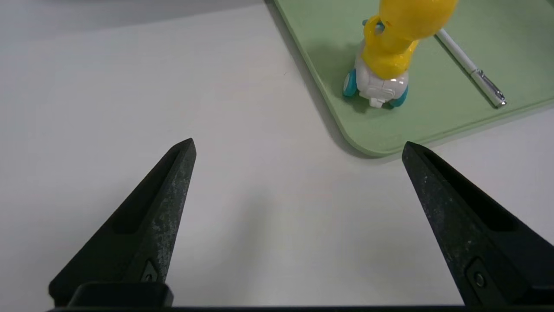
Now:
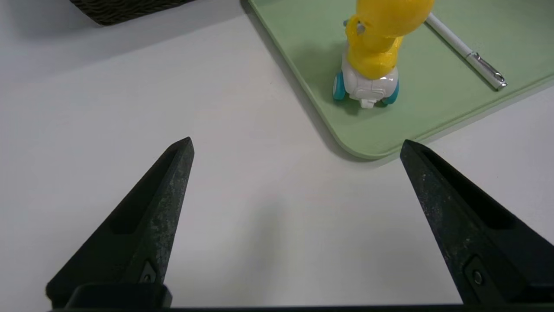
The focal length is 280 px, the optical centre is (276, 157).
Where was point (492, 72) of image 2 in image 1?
[494, 90]
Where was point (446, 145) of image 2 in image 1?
[445, 152]
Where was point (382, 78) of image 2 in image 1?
[393, 79]
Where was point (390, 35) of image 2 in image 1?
[407, 37]
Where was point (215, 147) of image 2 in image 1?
[223, 126]
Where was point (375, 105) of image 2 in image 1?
[383, 105]
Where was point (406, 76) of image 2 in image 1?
[414, 83]
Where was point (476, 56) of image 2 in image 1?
[480, 73]
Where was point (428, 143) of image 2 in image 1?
[430, 147]
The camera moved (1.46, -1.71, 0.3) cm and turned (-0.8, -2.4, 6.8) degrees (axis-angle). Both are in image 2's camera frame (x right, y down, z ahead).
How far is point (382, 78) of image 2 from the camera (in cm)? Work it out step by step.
In image 1: (393, 79)
Lens distortion: small
Without the rotation = (393, 79) rotated by (0.8, 2.4, -6.8) degrees = (397, 59)
Parallax in y = 59 − 78 = -19 px
Pixels from centre = 59 − 157 = -98 px
Depth = (focal length × move down − pixels from centre × move ahead) ÷ parallax = (280 × (-1.71) − (-98) × 0.3) ÷ (-19) = (-478.8 − (-29.4)) ÷ (-19) = -449.4 ÷ (-19) = 23.7 cm
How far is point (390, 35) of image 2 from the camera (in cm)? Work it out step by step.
In image 1: (407, 37)
Lens distortion: small
Without the rotation = (407, 37) rotated by (0.8, 2.4, -6.8) degrees = (407, 14)
Parallax in y = 14 − 35 = -21 px
Pixels from centre = 14 − 157 = -143 px
Depth = (focal length × move down − pixels from centre × move ahead) ÷ parallax = (280 × (-1.71) − (-143) × 0.3) ÷ (-21) = (-478.8 − (-42.9)) ÷ (-21) = -435.9 ÷ (-21) = 20.8 cm
